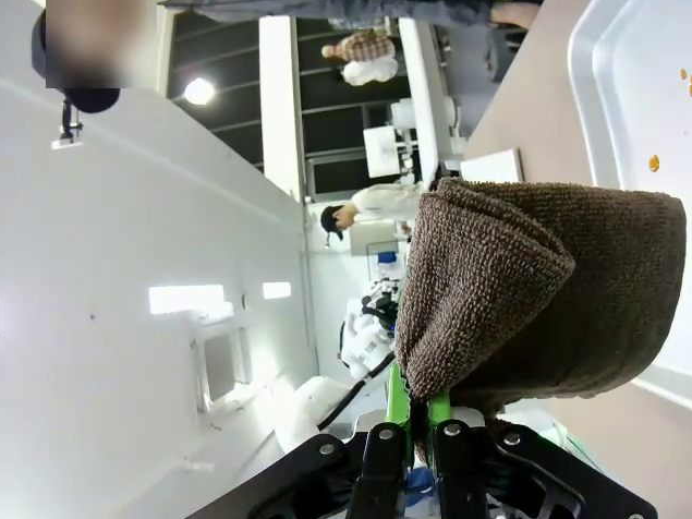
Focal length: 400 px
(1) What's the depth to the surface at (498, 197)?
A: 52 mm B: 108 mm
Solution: B: 108 mm
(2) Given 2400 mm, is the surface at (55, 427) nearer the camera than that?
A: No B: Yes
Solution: B: Yes
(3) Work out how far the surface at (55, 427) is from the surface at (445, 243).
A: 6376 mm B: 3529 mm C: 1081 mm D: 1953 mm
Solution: D: 1953 mm
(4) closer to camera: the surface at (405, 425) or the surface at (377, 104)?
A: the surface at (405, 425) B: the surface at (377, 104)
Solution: A: the surface at (405, 425)
